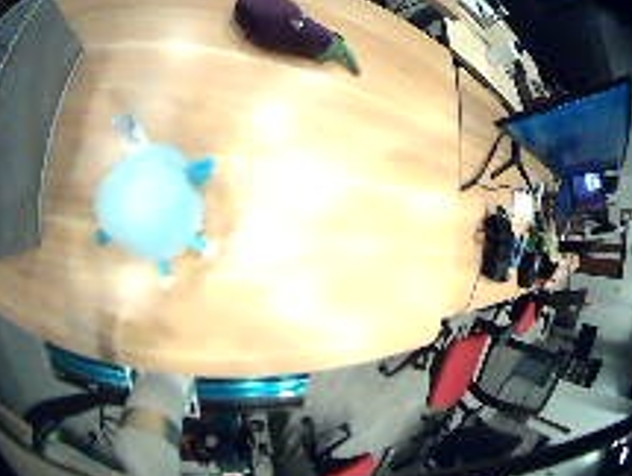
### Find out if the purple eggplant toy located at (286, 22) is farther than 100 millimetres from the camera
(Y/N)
Y

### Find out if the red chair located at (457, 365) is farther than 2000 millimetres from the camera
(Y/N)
N

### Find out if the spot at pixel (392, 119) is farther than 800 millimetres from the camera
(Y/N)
N

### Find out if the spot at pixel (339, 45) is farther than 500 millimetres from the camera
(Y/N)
N

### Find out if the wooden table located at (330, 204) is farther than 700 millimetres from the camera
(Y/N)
N

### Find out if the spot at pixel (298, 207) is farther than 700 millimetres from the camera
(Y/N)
N

